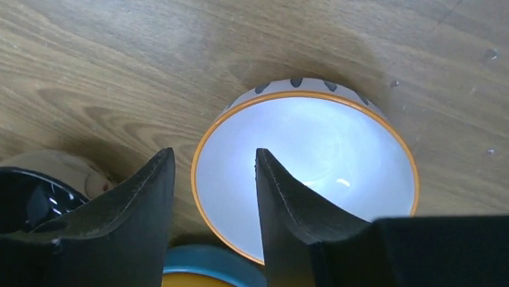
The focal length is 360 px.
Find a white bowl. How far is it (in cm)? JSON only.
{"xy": [328, 134], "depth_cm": 21.2}
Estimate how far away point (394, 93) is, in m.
0.206
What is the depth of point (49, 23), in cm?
22.6
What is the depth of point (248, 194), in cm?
22.1
